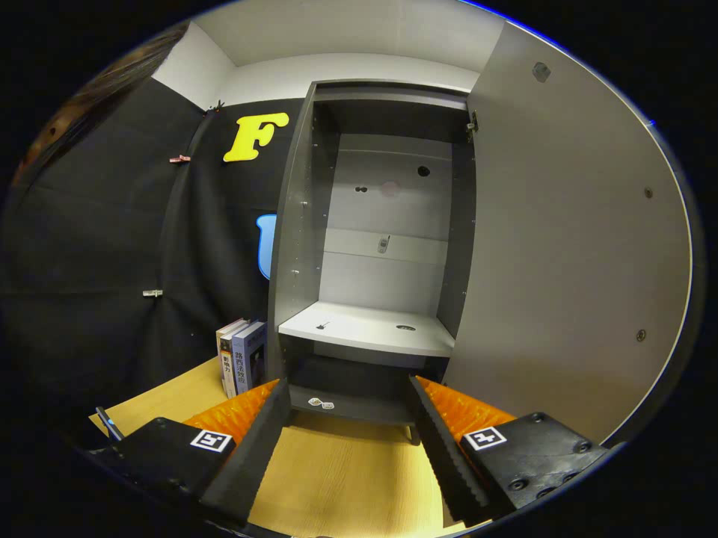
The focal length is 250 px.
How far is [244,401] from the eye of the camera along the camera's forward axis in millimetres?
102

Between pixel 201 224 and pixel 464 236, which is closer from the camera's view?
pixel 464 236

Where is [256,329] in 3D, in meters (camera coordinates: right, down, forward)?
(-0.267, 0.179, 0.571)

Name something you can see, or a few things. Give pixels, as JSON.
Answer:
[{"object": "open cabinet door", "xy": [571, 276]}]

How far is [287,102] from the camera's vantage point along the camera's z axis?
2.643ft

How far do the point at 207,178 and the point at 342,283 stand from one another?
31.07 inches

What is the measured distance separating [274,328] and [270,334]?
0.02 m

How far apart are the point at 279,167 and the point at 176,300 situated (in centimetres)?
75.4

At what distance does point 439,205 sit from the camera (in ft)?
2.02

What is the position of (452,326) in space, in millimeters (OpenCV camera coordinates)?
(201, 138, 469)

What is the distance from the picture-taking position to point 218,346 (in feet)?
1.61

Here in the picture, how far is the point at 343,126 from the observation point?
562 mm

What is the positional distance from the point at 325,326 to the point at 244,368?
10.70 inches

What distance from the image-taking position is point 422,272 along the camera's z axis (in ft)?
2.07

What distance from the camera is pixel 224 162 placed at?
0.81 metres

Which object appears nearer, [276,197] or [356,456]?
[356,456]

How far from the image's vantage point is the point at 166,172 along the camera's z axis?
0.72 metres

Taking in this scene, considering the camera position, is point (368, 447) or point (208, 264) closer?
point (368, 447)
